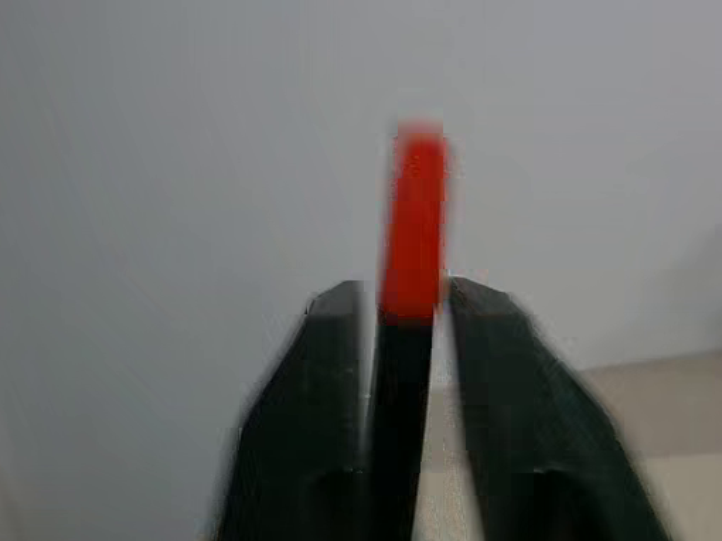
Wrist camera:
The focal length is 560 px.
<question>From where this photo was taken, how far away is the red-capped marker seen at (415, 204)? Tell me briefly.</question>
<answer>The depth is 3.6 inches.</answer>
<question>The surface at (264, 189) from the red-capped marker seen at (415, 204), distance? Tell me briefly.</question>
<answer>approx 27.9 inches</answer>
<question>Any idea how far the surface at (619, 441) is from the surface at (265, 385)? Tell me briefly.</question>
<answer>Around 1.7 inches.</answer>
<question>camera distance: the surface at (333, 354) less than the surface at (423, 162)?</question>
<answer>Yes</answer>
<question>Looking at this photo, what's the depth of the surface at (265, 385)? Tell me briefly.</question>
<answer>Around 2.9 inches.</answer>
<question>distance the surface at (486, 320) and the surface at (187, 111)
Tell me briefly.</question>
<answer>Close to 31.4 inches.</answer>
